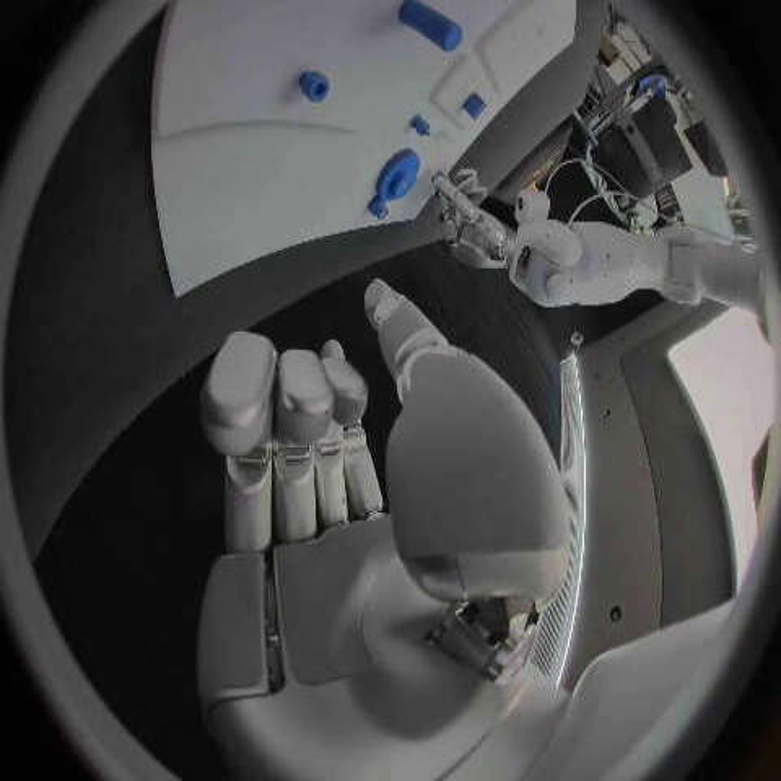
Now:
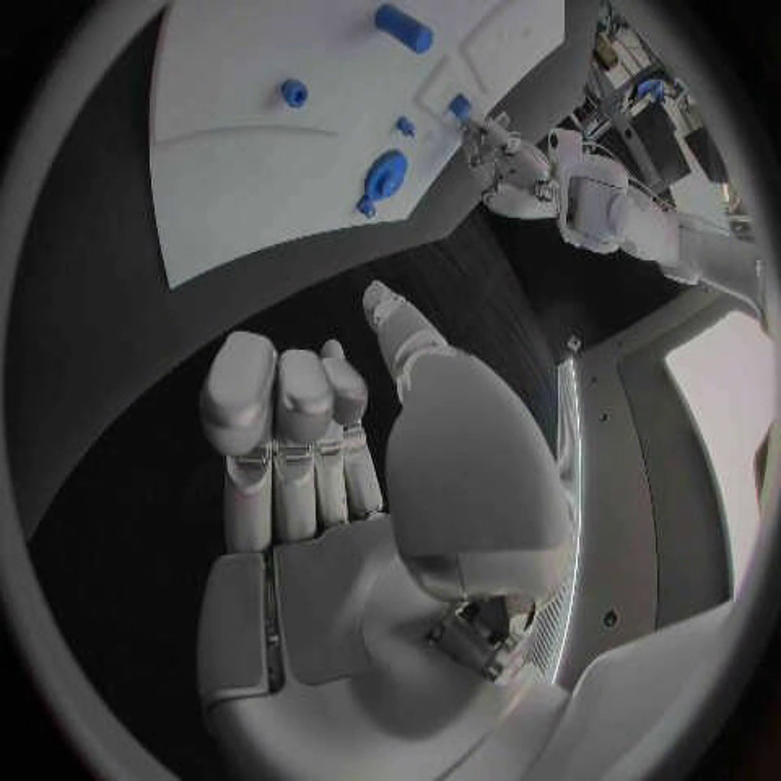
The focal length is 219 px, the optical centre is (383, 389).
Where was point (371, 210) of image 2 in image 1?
[384, 211]
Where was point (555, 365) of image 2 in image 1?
[558, 361]
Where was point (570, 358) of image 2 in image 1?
[572, 354]
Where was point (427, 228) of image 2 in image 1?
[434, 228]
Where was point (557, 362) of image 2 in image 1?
[559, 358]
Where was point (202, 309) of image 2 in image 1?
[208, 317]
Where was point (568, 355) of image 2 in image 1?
[571, 351]
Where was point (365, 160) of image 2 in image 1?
[379, 159]
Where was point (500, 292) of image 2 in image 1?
[502, 289]
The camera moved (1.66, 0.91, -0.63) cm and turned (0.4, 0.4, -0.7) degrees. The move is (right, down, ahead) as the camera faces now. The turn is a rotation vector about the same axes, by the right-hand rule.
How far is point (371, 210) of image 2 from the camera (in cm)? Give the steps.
Same point in image 1: (384, 211)
Lens distortion: too large to triangulate
Estimated depth ≈ 24.3 cm
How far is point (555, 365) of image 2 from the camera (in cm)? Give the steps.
Same point in image 1: (558, 361)
Lens distortion: too large to triangulate
Estimated depth ≈ 238.3 cm
